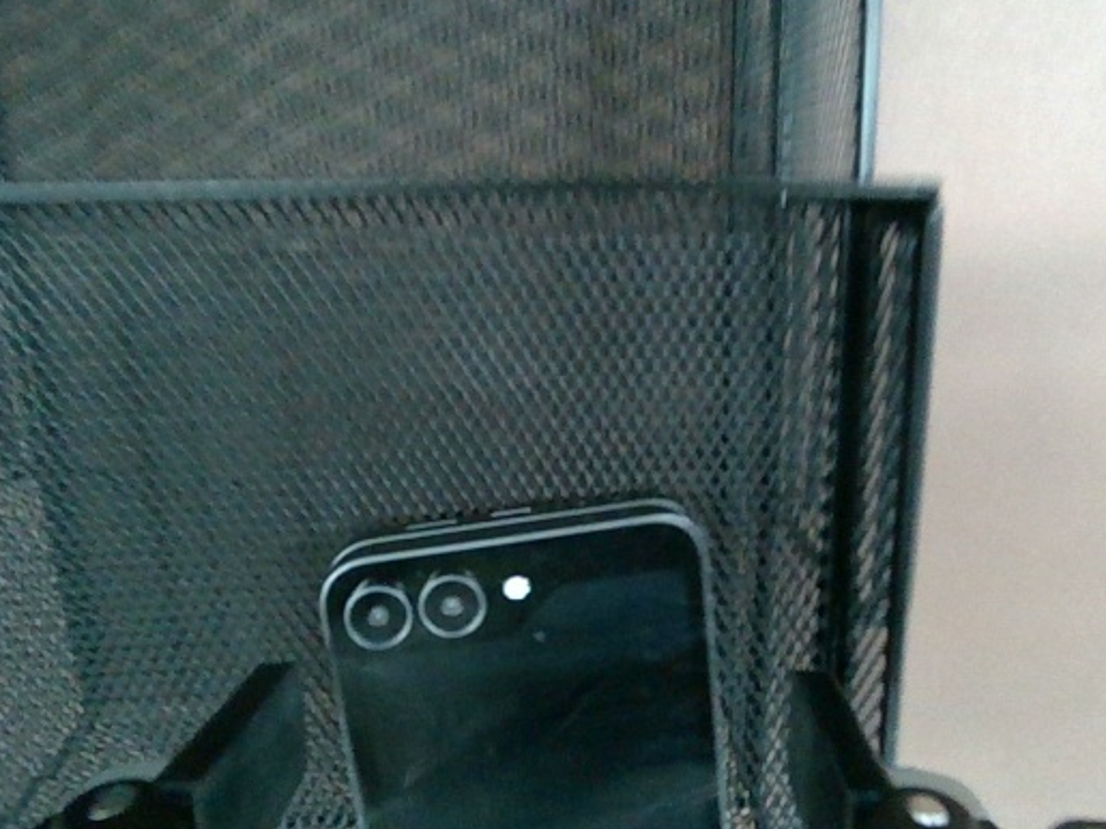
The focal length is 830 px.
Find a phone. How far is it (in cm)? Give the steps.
Position in the image: (525, 668)
Endpoints: (342, 719), (717, 690)
Apparent size = √((717 − 342)² + (719 − 690)²) = 376 px
Actual size ≈ 7.5 cm
Depth = focal length × actual size ÷ apparent size = 830 × 7.5 ÷ 376 = 16.6 cm
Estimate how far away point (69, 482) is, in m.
0.28
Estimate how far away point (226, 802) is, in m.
0.12
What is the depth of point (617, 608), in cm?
16.3
